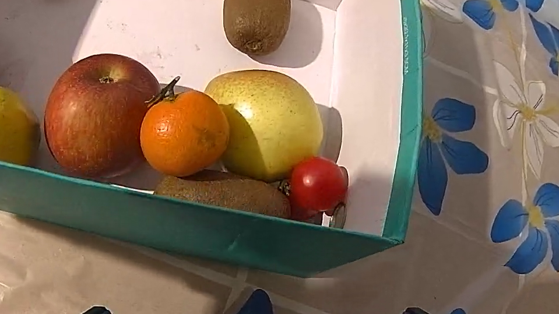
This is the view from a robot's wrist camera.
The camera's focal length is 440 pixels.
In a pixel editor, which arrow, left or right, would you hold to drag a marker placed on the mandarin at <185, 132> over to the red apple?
left

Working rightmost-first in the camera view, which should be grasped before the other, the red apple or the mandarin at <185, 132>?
the mandarin

